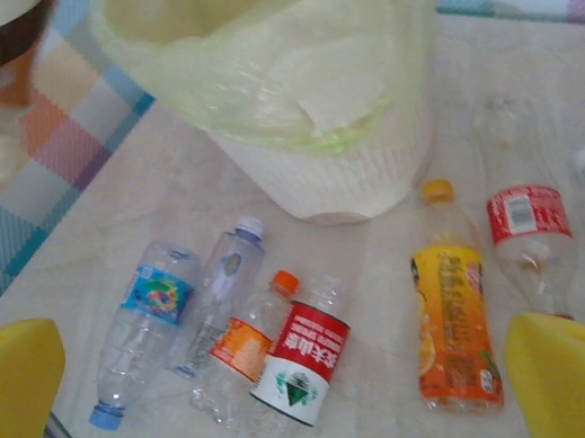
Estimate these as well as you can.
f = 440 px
Operator: To slide the blue cap at (105, 418) away from the orange label at (458, 368), which way do I push it, right or left, from the camera's view?
Robot: left
Operator: Which horizontal direction in the image must a gripper holding the blue cap at (105, 418) go to deliver it to the orange label at (458, 368), right or left?
Robot: right
